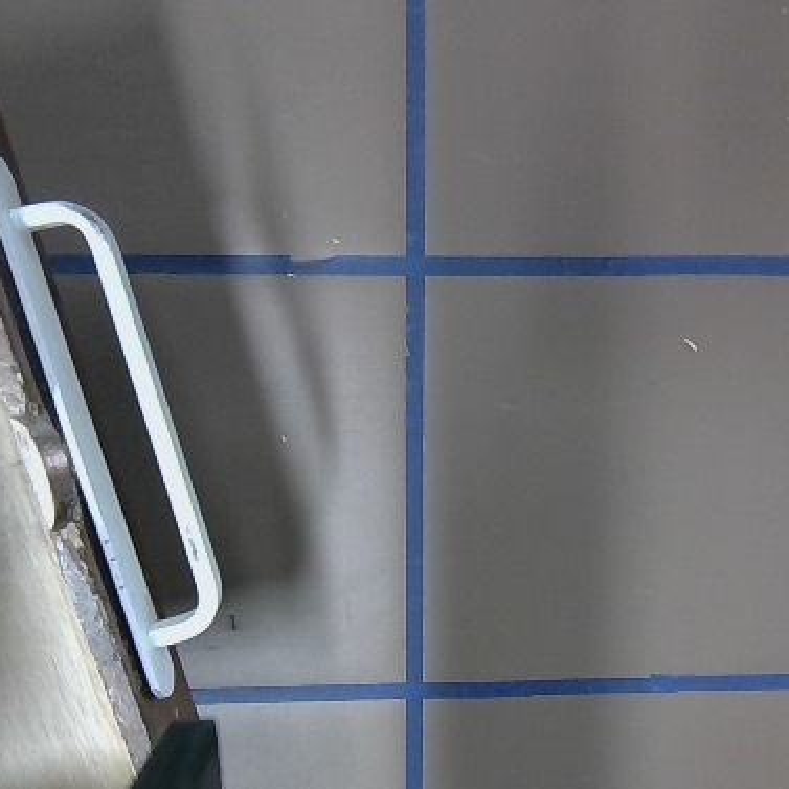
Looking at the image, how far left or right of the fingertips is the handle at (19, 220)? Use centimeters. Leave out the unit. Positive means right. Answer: -16.1
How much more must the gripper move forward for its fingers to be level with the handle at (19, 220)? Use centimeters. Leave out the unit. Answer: 19.7
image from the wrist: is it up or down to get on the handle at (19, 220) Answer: up
